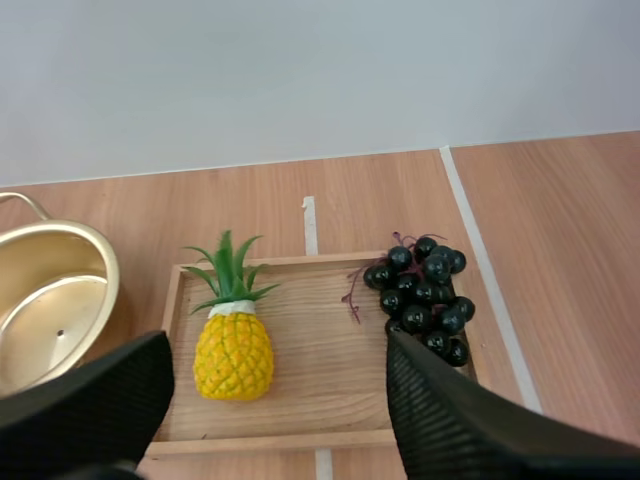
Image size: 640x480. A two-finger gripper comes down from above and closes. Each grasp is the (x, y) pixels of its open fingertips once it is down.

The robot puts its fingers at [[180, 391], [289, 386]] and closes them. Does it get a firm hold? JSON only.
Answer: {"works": false, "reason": "off_balance"}

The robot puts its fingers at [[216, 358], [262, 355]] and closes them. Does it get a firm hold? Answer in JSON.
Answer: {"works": false, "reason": "too_narrow"}

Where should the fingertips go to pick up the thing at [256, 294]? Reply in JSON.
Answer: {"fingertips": [[192, 358], [280, 291]]}

